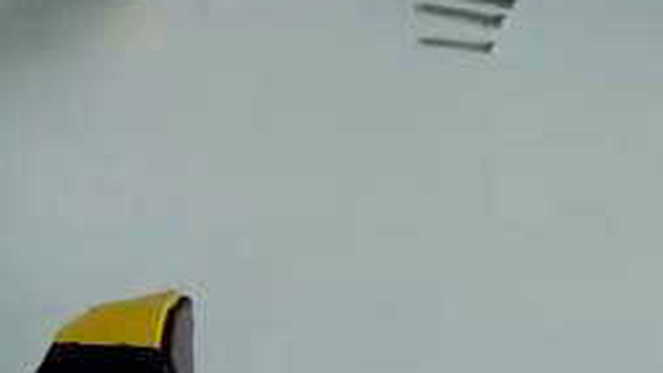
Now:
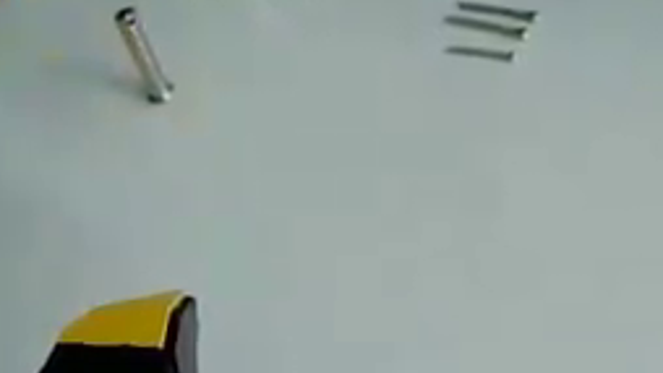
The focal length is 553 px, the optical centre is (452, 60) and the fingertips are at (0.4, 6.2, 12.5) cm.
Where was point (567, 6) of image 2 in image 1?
out of view
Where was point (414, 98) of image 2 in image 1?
[389, 94]
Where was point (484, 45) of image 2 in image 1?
[462, 34]
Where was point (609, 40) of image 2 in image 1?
[595, 27]
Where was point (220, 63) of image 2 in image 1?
[189, 53]
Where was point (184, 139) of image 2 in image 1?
[148, 138]
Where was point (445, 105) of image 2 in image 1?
[422, 97]
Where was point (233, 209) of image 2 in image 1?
[202, 215]
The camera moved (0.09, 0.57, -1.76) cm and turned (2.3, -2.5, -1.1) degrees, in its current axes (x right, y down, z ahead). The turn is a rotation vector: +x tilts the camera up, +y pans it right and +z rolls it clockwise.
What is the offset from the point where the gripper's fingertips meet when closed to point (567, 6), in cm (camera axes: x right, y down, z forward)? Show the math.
Same point in image 1: out of view, so can't triangulate
Estimated depth ≈ 35.8 cm
Right of the camera ≈ 7.6 cm
Down from the camera ≈ -3.5 cm
From the fingertips = (right, down, depth) - fingertips = (7.6, -3.5, 35.8) - (0.4, 6.2, 12.5) = (7.2, -9.7, 23.3) cm
Would the fingertips close on that exact spot? no
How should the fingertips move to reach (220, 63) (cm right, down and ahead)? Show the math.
Same point in image 1: (189, 53)
Lens distortion: too large to triangulate
Estimated depth ≈ 33.6 cm
Right of the camera ≈ -15.0 cm
Down from the camera ≈ 0.2 cm
From the fingertips = (right, down, depth) - fingertips = (-15.0, 0.2, 33.6) - (0.4, 6.2, 12.5) = (-15.4, -6.0, 21.1) cm
Would the fingertips close on that exact spot? no
